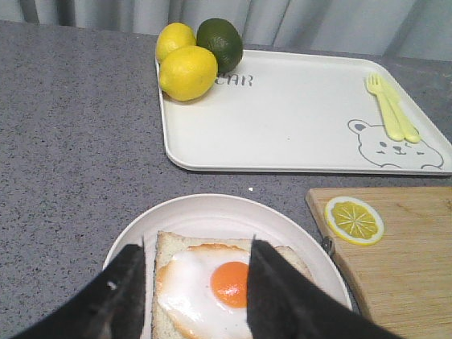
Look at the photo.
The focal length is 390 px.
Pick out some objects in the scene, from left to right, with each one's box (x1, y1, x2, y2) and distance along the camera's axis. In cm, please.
yellow lemon: [156, 23, 196, 64], 52.6 cm
yellow lemon: [158, 46, 218, 101], 47.6 cm
white tray: [159, 50, 452, 175], 53.0 cm
lemon slice: [324, 196, 384, 246], 38.8 cm
yellow fork: [366, 74, 405, 141], 60.9 cm

